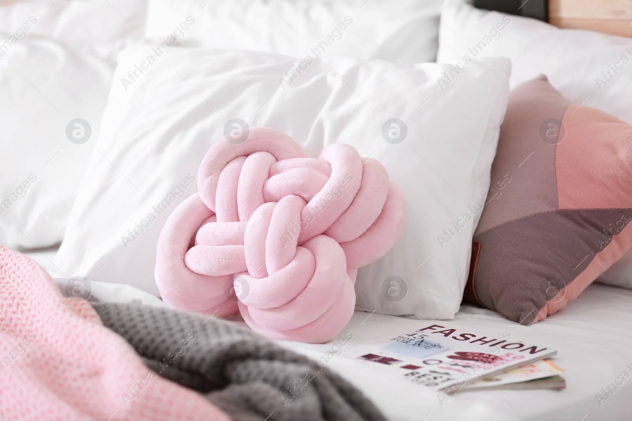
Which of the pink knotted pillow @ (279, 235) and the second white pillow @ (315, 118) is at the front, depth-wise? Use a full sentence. Between the pink knotted pillow @ (279, 235) and the second white pillow @ (315, 118), the one closer to the camera is the pink knotted pillow.
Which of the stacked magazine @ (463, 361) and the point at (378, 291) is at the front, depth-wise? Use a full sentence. Between the stacked magazine @ (463, 361) and the point at (378, 291), the one closer to the camera is the stacked magazine @ (463, 361).
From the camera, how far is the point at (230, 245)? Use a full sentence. The z-distance from the camera to the point at (230, 245) is 3.7 feet.
